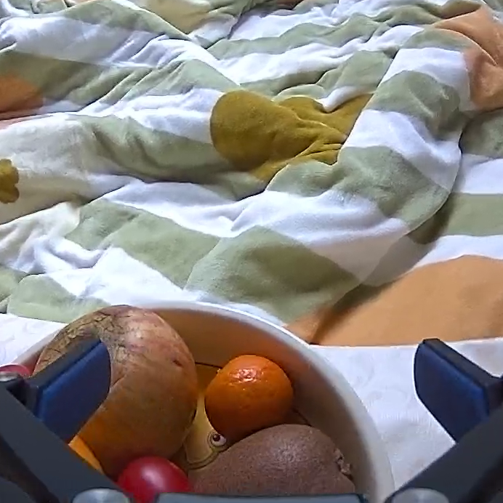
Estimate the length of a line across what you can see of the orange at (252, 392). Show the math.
True span ~ 3.6 cm
Endpoints: (205, 412), (287, 378)
Span in the image = sqrt((287 - 205)**2 + (412 - 378)**2) = 89 px
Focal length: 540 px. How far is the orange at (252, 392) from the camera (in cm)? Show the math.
Depth = focal length * true span / span in the image = 540 * 3.6 / 89 = 21.8 cm
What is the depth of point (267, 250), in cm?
45.3
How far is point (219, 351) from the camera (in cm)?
24.3
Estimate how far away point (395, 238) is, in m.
0.477
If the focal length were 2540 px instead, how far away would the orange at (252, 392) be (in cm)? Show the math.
Depth = focal length * true span / span in the image = 2540 * 3.6 / 89 = 102.7 cm
